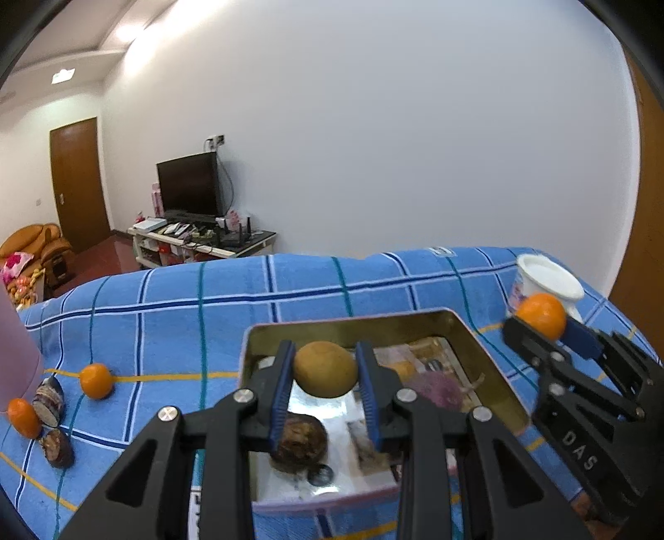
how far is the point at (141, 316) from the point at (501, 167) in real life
1297 millimetres
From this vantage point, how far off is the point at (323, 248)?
1470 millimetres
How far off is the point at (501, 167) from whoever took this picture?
844 millimetres
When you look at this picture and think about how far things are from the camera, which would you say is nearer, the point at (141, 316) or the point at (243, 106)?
the point at (141, 316)
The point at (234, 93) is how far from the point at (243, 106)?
143 millimetres
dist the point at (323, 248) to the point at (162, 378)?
1312 millimetres
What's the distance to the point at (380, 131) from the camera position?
1034 millimetres
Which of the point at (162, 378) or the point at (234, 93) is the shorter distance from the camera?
the point at (162, 378)
